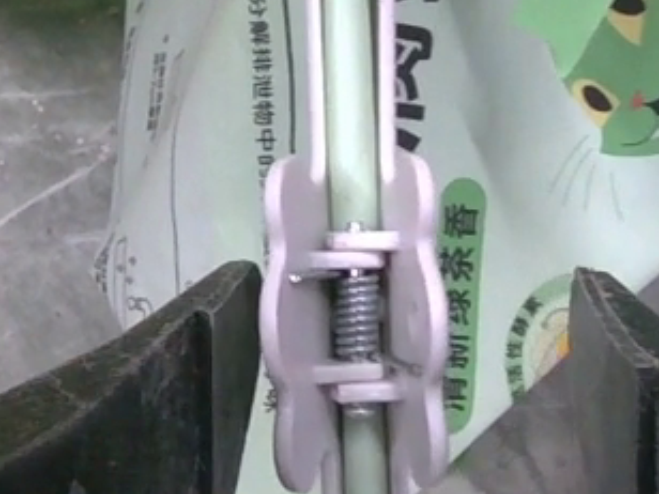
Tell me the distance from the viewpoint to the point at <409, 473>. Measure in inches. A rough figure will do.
5 inches
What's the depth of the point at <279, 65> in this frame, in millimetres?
182 millimetres
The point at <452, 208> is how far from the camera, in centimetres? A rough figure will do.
21 centimetres
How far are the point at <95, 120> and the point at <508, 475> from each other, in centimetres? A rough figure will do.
18 centimetres
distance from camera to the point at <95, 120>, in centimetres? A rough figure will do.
32 centimetres
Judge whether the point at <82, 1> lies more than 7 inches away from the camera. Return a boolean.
true
